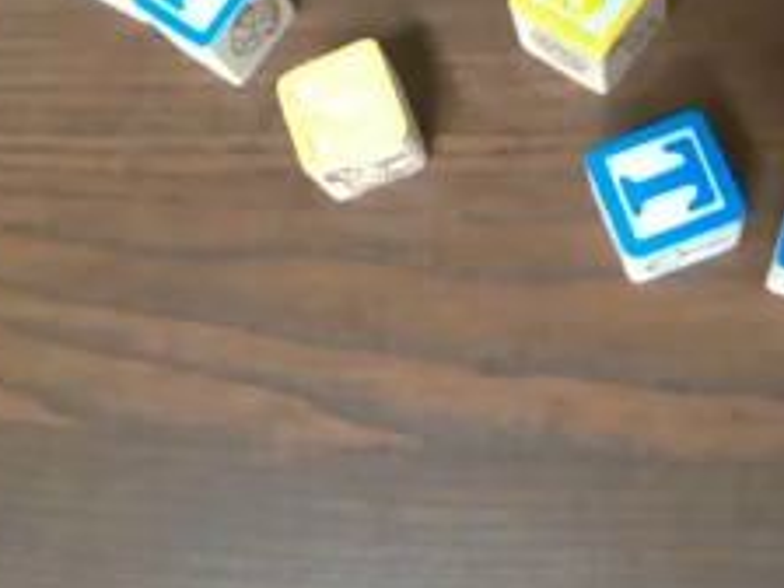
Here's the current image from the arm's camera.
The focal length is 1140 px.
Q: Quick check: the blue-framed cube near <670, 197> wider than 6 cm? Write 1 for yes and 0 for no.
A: 0
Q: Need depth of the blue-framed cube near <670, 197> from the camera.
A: From the viewpoint of this photo, the blue-framed cube near <670, 197> is 27.3 cm away.
